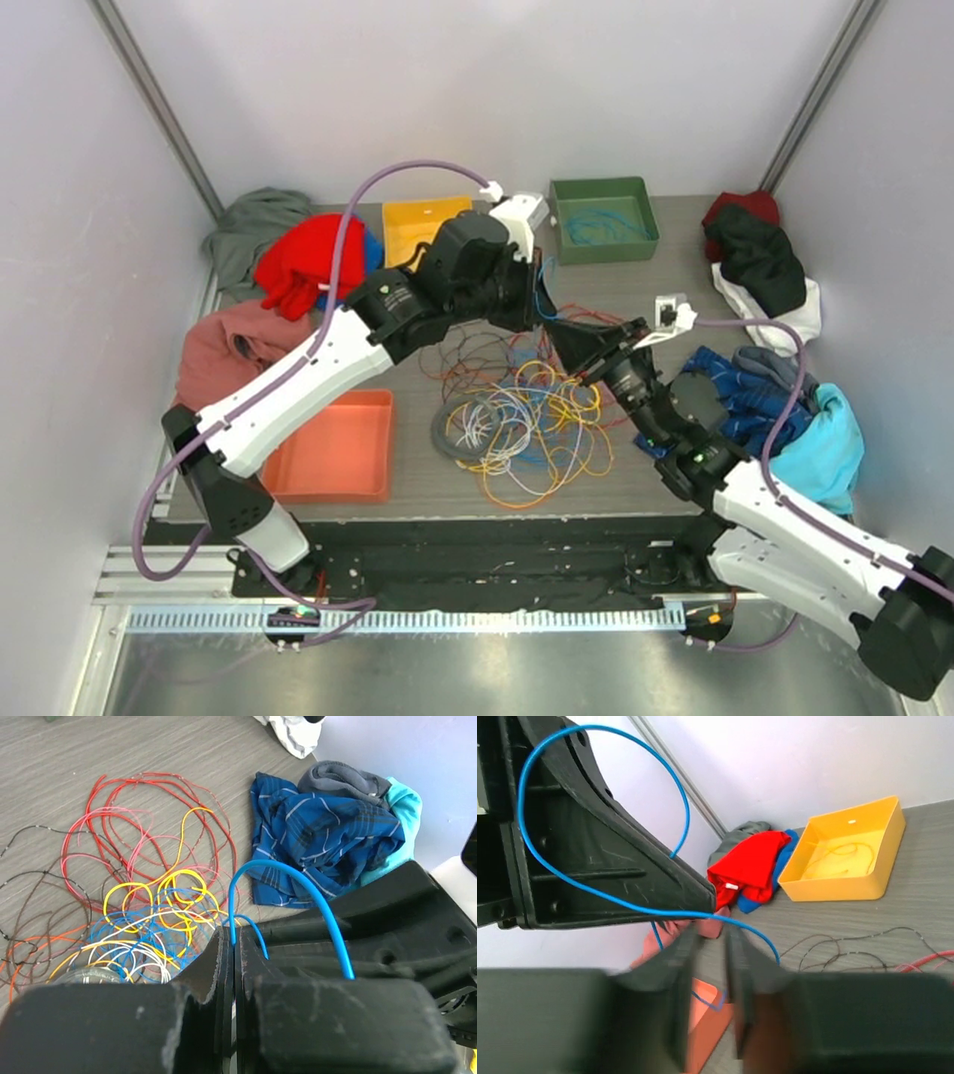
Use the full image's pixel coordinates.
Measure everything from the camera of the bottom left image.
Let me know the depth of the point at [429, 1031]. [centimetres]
~3.1 centimetres.
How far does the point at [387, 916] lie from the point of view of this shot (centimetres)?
~16.4 centimetres.
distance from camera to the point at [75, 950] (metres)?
~0.385 metres.
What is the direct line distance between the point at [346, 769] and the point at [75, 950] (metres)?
~0.481 metres.
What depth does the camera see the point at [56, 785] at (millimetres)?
~401 millimetres.
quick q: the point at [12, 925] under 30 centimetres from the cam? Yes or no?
No.
